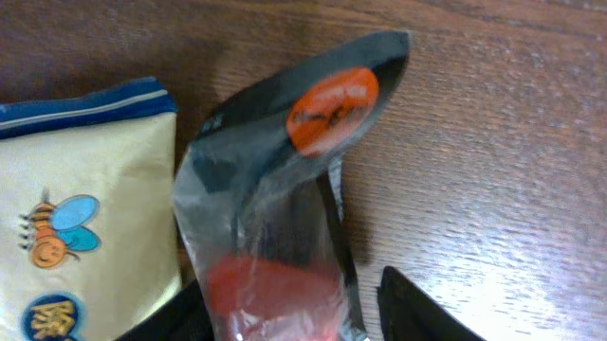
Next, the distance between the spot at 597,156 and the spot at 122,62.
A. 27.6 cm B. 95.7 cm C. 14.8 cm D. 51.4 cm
C. 14.8 cm
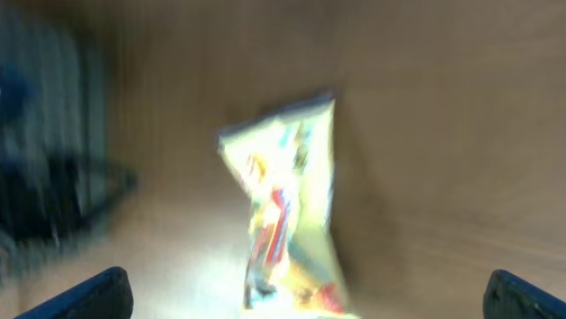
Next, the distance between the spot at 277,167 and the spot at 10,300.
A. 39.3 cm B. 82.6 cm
B. 82.6 cm
